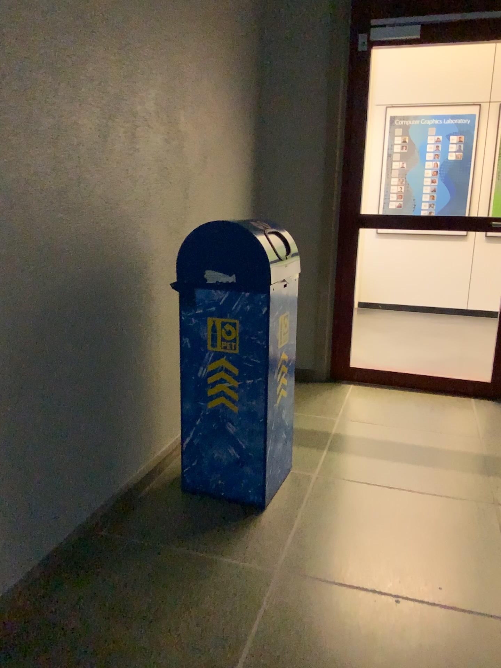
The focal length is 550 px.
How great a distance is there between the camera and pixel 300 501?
86.6 inches

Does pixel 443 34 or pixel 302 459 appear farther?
pixel 443 34

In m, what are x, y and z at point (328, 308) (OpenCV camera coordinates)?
(0.52, -0.12, 3.61)

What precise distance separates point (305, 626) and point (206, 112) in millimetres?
2191

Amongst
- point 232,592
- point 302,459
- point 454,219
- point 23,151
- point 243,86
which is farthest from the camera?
point 454,219

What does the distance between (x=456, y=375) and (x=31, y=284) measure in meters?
2.92

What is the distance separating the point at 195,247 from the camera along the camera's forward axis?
79.1 inches

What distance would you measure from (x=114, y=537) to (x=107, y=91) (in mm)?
1514

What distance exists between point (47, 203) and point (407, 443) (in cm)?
201

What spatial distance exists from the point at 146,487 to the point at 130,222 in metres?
1.06

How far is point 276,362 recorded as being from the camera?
2215 millimetres

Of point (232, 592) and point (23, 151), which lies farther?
point (232, 592)

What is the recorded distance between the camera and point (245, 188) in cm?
341

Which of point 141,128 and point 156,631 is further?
point 141,128

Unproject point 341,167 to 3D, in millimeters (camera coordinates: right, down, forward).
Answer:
(572, -989, 3426)

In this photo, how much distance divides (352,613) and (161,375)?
119 centimetres

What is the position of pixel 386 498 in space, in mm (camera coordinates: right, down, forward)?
(552, 693, 2232)

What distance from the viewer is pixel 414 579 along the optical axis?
1.75m

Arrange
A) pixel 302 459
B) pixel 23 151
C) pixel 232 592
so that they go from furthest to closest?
pixel 302 459
pixel 232 592
pixel 23 151

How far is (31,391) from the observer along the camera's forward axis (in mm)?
1601

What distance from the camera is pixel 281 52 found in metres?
3.34

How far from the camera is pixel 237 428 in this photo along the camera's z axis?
2090 millimetres

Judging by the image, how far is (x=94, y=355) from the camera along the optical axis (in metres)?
1.91
